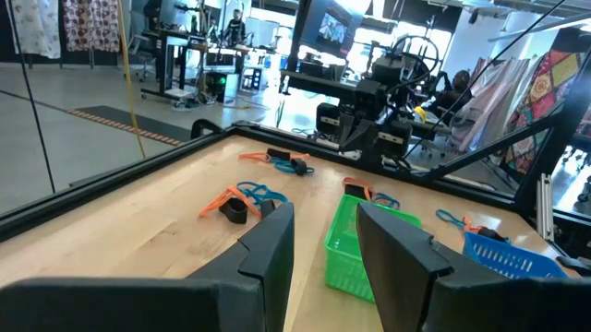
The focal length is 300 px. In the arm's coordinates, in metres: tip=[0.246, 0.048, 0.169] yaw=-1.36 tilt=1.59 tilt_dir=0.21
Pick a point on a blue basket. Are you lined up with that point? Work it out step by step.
Blue basket: at (518, 263)
Spot straight below the gripper: below the image
Gap right in the image: about 0.323 m
Gap up in the image: about 0.242 m
Image right, in the arm's axes = (cos(yaw), sin(yaw)) = (cos(-1.36), sin(-1.36)) = (0.209, -0.978)
Image up, in the arm's axes = (-sin(yaw), cos(yaw)) = (0.978, 0.209)
Move = gap right * image right + gap up * image up = 0.323 * (0.209, -0.978) + 0.242 * (0.978, 0.209) = (0.304, -0.265) m
Target = tip + move = (0.246, 0.048) + (0.304, -0.265) = (0.550, -0.217) m
Distance to move = sqrt(0.304^2 + (-0.265)^2) = 0.403 m
Lined up (within 0.02 m)? 0.403 >= 0.02, so no
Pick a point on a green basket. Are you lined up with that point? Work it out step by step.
Green basket: at (345, 277)
Spot straight below the gripper: below the image
Gap right in the image: about 0.073 m
Gap up in the image: about 0.170 m
Image right, in the arm's axes = (cos(yaw), sin(yaw)) = (cos(-1.36), sin(-1.36)) = (0.209, -0.978)
Image up, in the arm's axes = (-sin(yaw), cos(yaw)) = (0.978, 0.209)
Move = gap right * image right + gap up * image up = 0.073 * (0.209, -0.978) + 0.170 * (0.978, 0.209) = (0.182, -0.036) m
Target = tip + move = (0.246, 0.048) + (0.182, -0.036) = (0.428, 0.012) m
Distance to move = sqrt(0.182^2 + (-0.036)^2) = 0.186 m
Lined up (within 0.02 m)? 0.186 >= 0.02, so no
